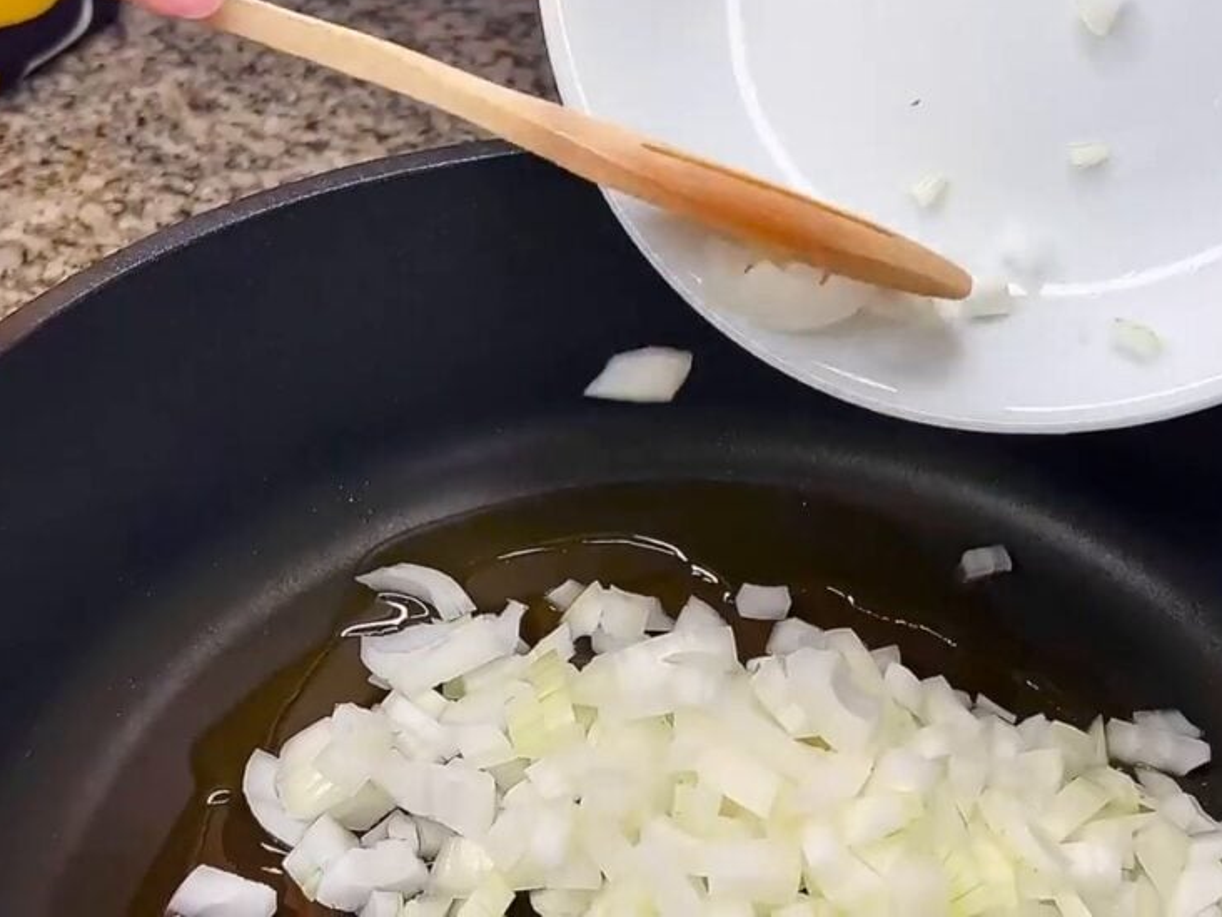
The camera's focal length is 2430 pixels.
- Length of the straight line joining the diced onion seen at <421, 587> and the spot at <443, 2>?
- Roughly 11.6 centimetres.
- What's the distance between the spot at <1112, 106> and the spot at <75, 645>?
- Roughly 18.5 centimetres.
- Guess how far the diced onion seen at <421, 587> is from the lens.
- Roughly 40.6 centimetres.
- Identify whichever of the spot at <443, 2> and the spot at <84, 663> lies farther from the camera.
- The spot at <443, 2>.
